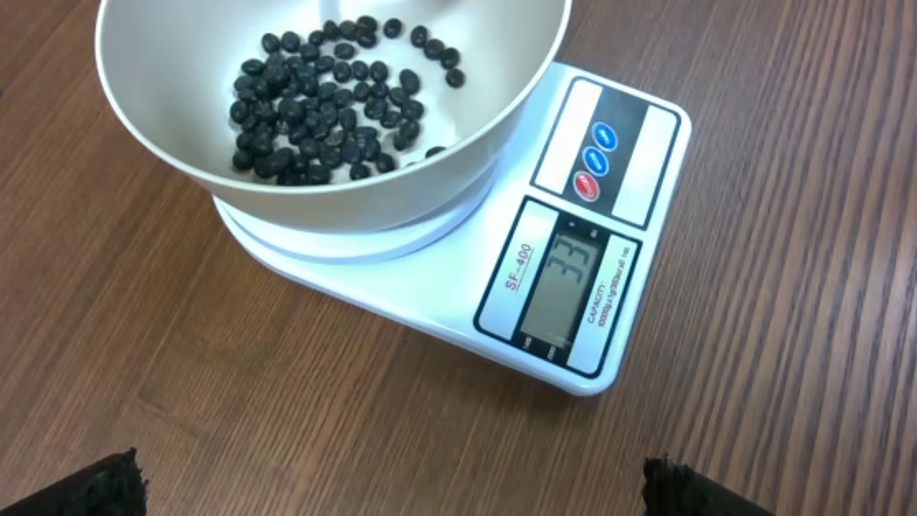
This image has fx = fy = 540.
How far from the tips of my gripper is the bowl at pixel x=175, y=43? 0.214 m
Can you tell how far the scale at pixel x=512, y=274 is from the camera? 0.231 m
Am I to the right of the scale, meaning I should slide left? No
